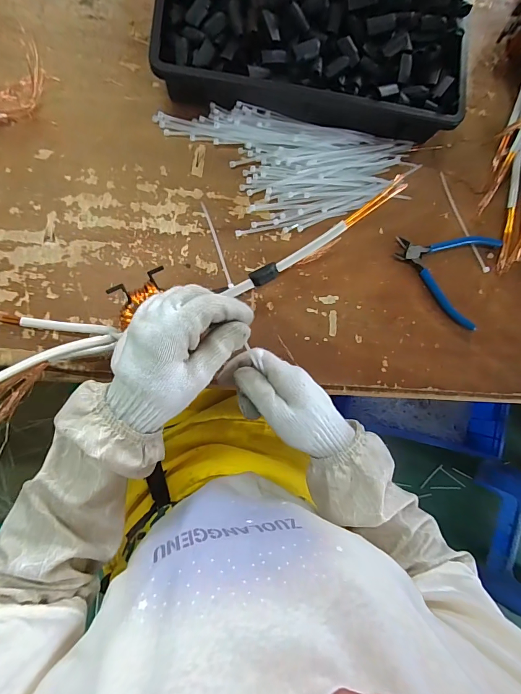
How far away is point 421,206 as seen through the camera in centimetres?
48.4

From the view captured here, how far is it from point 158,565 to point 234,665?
0.077 m

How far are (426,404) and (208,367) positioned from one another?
1.087 meters

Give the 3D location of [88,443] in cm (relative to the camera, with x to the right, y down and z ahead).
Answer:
(-12.3, 7.0, 25.8)

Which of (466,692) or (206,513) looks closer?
(466,692)

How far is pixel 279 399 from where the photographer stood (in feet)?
1.086

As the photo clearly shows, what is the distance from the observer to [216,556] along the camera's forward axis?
245 millimetres

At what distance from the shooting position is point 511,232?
0.482 m

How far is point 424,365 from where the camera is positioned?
18.26 inches

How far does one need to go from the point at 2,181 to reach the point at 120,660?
1.567 ft

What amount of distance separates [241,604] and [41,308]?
36.6 cm

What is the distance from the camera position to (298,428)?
1.064 feet

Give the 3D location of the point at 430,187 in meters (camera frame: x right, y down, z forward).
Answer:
(0.232, -0.217, 0.488)

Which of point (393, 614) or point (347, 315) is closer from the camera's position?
point (393, 614)

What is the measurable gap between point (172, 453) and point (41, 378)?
0.185m

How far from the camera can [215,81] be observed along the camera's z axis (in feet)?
1.352

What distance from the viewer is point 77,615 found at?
28.8cm

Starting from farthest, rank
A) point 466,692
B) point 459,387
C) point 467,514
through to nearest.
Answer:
1. point 467,514
2. point 459,387
3. point 466,692

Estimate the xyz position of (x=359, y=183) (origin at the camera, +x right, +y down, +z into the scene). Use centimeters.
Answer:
(12.9, -21.3, 46.5)

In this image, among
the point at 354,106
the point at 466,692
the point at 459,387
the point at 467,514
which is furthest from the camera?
the point at 467,514

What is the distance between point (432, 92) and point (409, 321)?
10.83 inches

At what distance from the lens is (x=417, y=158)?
0.485m

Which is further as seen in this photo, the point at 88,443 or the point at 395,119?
the point at 395,119
